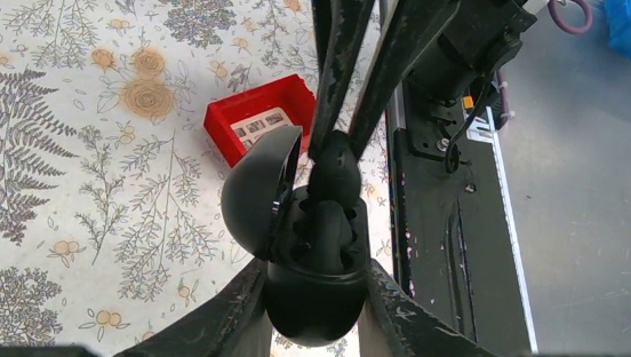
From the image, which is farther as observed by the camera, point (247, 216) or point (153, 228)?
point (153, 228)

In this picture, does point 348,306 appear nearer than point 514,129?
Yes

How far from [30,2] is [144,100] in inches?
5.49

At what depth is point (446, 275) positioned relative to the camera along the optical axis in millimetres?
453

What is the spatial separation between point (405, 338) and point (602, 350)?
0.489 metres

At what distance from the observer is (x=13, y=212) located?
0.359 metres

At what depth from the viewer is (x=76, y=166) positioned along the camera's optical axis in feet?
1.283

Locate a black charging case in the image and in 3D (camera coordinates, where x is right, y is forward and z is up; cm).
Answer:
[309, 300], at (-0.1, 10.4, -2.6)

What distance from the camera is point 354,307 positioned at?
0.361ft

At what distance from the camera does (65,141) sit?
0.399 meters

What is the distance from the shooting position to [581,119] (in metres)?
0.636

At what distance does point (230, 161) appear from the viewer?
42.8cm

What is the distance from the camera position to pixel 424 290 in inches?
17.18

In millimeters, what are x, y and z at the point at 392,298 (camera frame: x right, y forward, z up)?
(17, 106, -26)

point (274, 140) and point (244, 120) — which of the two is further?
point (244, 120)

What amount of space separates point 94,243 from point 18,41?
0.653ft

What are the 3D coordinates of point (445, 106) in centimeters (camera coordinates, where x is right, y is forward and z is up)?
(14.3, 54.5, 7.8)

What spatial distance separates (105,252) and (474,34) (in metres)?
0.367
